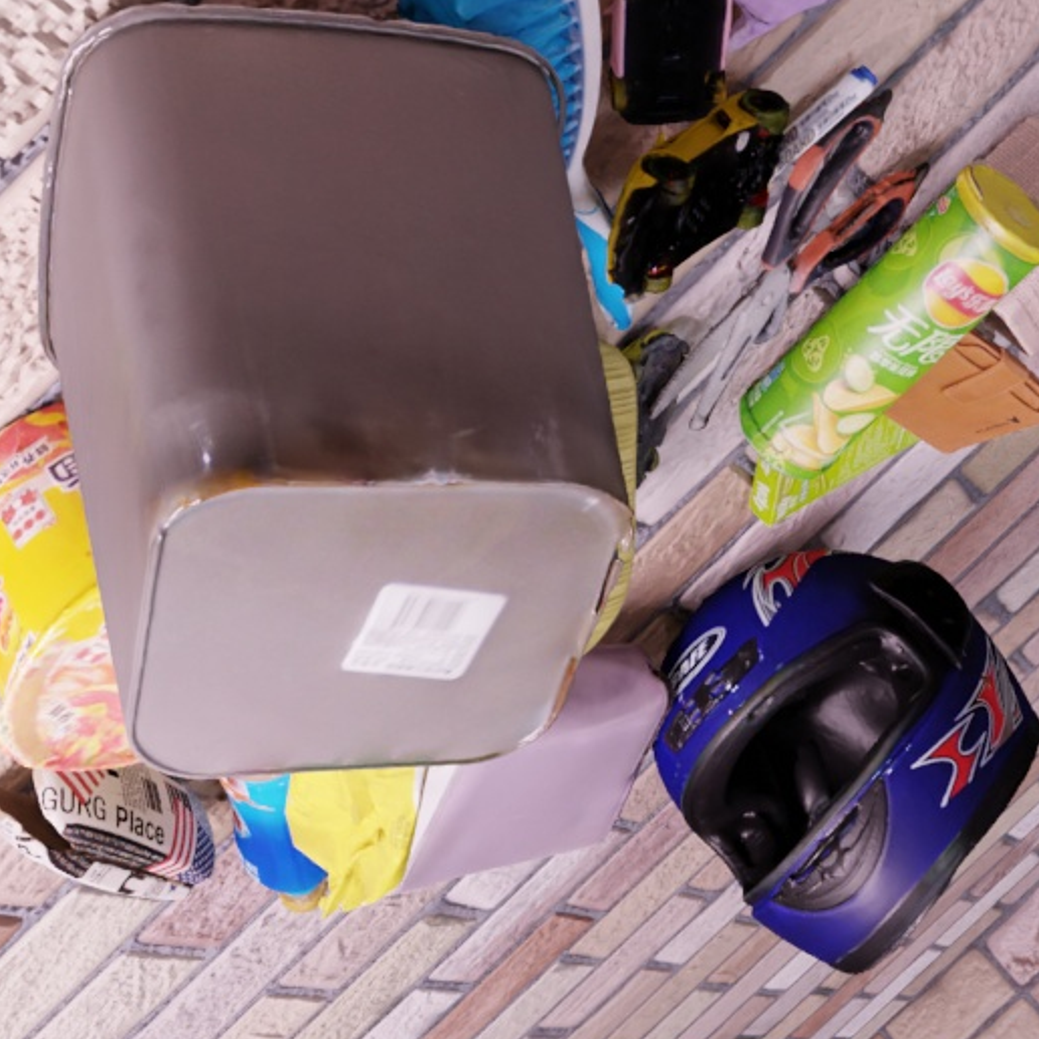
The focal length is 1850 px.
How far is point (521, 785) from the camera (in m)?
1.13
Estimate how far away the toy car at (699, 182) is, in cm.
89.7
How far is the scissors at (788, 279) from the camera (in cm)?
103.7
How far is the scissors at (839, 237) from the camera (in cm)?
105.6
